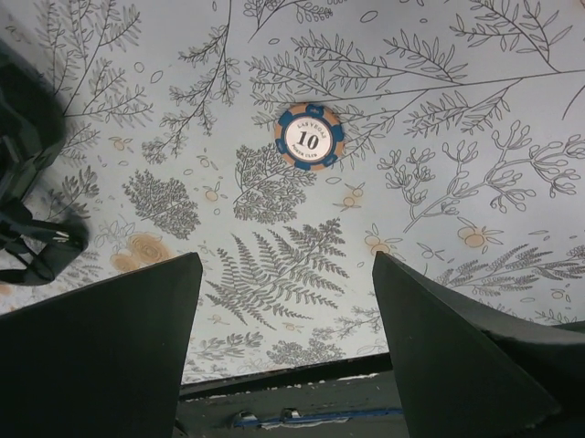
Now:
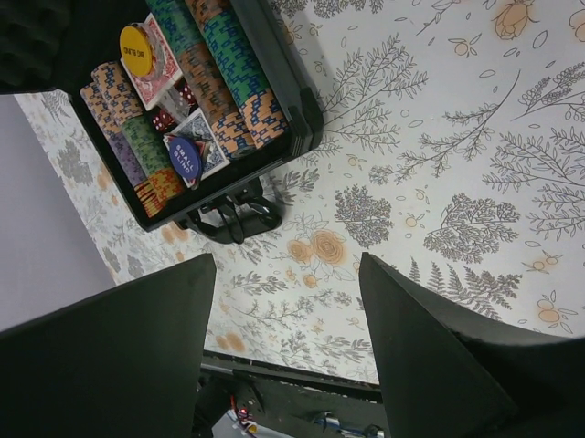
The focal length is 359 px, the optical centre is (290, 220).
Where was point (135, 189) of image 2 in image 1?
out of view
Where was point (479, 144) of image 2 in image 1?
[231, 81]
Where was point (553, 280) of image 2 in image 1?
[368, 212]
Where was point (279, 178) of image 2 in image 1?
[58, 190]
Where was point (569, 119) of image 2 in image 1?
[303, 22]
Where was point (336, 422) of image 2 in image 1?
[253, 418]
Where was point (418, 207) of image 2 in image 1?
[209, 176]
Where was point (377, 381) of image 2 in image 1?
[268, 368]
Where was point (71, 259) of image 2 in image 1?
out of view
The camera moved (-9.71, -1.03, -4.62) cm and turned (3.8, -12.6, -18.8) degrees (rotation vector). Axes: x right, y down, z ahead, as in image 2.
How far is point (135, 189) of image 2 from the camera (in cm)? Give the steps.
Match in image 1: out of view, so can't triangulate
Depth by eye ≈ 46.7 cm
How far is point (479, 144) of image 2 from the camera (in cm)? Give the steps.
Match in image 1: (231, 81)
Lens distortion: small
Without the rotation = (231, 81) rotated by (-3.8, 12.6, 18.8) degrees = (353, 109)
Shift in x = 353 - 479 = -126 px
Pixels from centre = 353 - 290 = 63 px
Depth = (focal length × move right - pixels from centre × move ahead) / shift = (359 × (-9.71) - 63 × (-4.62)) / (-126) = (-3485.89 - (-291.06)) / (-126) = -3194.83 / (-126) = 25.4 cm
